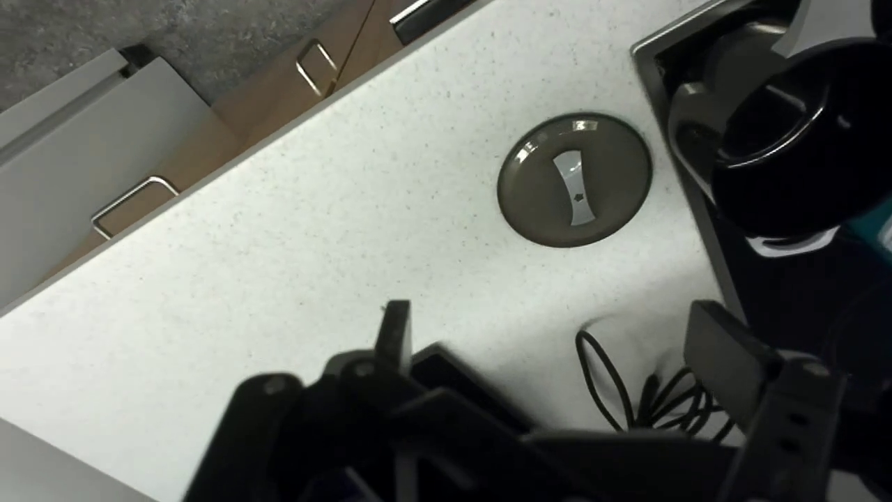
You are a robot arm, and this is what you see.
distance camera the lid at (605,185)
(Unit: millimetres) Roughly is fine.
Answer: Around 373 mm.
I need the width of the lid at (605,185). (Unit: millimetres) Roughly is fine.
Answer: The lid at (605,185): about 112 mm.
